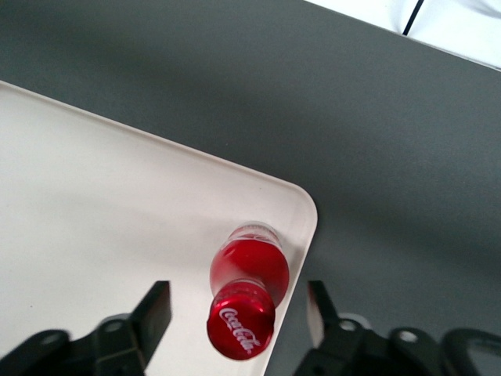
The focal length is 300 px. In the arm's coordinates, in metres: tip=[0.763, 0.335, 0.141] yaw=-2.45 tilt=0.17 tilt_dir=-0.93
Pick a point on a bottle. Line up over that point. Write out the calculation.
Bottle: pixel (249, 268)
Going straight down, the gripper lands at: (235, 292)
Error right in the image ≈ 0.007 m
Error up in the image ≈ 0.006 m
Image right, in the arm's axes = (cos(yaw), sin(yaw)) = (cos(-2.45), sin(-2.45)) = (-0.770, -0.638)
Image up, in the arm's axes = (-sin(yaw), cos(yaw)) = (0.638, -0.770)
Move = error right * image right + error up * image up = 0.007 * (-0.770, -0.638) + 0.006 * (0.638, -0.770) = (-0.002, -0.009) m
New position = tip + move = (0.763, 0.335) + (-0.002, -0.009) = (0.761, 0.326) m
Length of the move = sqrt((-0.002)^2 + (-0.009)^2) = 0.009 m
Lined up before the move (within 0.02 m)? 0.009 < 0.02, so yes
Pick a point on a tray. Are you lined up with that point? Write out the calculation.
Tray: pixel (113, 207)
Going straight down, the gripper lands at: (235, 292)
Error right in the image ≈ -0.133 m
Error up in the image ≈ 0.042 m
Image right, in the arm's axes = (cos(yaw), sin(yaw)) = (cos(-2.45), sin(-2.45)) = (-0.770, -0.638)
Image up, in the arm's axes = (-sin(yaw), cos(yaw)) = (0.638, -0.770)
Move = error right * image right + error up * image up = -0.133 * (-0.770, -0.638) + 0.042 * (0.638, -0.770) = (0.129, 0.053) m
New position = tip + move = (0.763, 0.335) + (0.129, 0.053) = (0.892, 0.388) m
Length of the move = sqrt(0.129^2 + 0.053^2) = 0.139 m
Lined up (within 0.02 m)? 0.139 >= 0.02, so no
